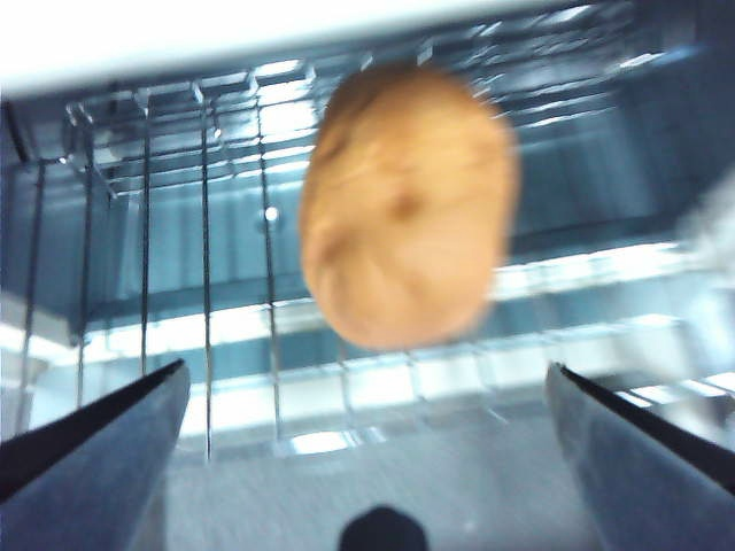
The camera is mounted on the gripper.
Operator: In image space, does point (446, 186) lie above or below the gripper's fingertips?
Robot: above
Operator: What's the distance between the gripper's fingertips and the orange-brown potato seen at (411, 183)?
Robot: 5.0 centimetres
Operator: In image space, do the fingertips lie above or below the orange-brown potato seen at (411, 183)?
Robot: below
